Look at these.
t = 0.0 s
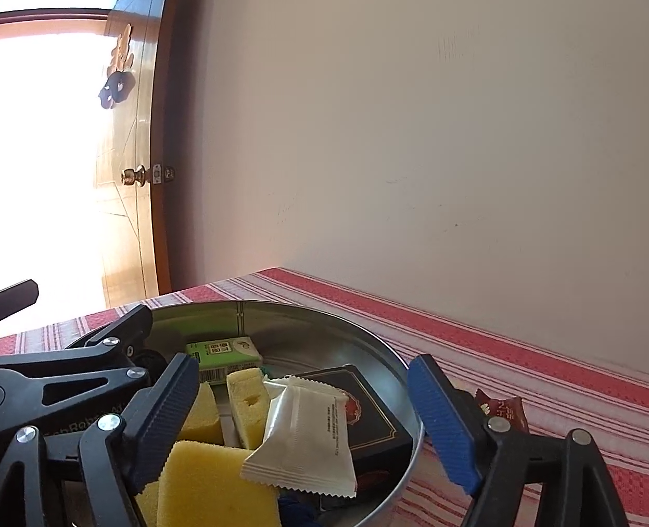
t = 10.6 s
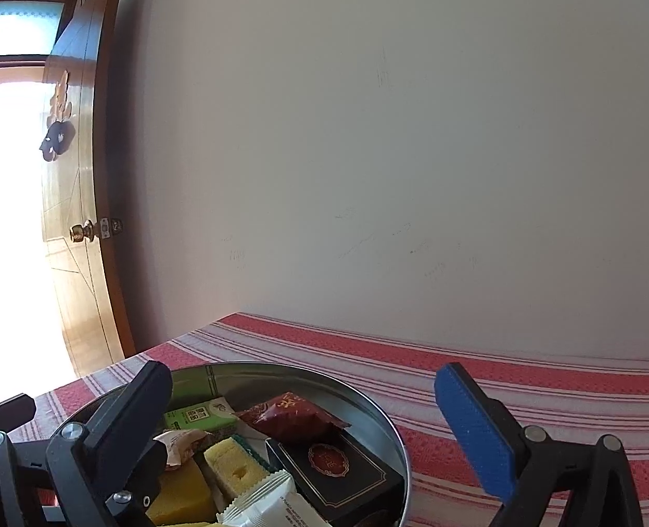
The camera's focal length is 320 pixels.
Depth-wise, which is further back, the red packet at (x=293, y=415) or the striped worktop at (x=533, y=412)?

The striped worktop is the farther one.

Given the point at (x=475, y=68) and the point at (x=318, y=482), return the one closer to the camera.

It's the point at (x=318, y=482).

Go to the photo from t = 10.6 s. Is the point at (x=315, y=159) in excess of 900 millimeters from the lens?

no

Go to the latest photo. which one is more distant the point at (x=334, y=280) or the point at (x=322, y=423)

I think the point at (x=334, y=280).

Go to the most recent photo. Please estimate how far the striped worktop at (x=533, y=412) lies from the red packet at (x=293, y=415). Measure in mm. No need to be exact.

roughly 244 millimeters

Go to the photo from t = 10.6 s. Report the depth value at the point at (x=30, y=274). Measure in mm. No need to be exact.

Its depth is about 1009 millimeters.

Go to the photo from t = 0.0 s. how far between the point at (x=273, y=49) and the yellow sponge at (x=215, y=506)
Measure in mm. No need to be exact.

approx 726 millimeters

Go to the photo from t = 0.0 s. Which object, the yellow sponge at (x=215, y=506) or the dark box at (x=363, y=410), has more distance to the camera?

It would be the dark box.

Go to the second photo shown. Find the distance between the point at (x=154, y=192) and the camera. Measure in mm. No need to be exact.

Maybe 735 millimeters.

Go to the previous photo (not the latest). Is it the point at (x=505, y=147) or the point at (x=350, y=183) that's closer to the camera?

The point at (x=505, y=147) is closer.

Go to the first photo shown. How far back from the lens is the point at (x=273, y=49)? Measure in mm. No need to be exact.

I'd say 567 millimeters.

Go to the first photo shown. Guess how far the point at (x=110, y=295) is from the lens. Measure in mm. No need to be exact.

Around 1201 millimeters.

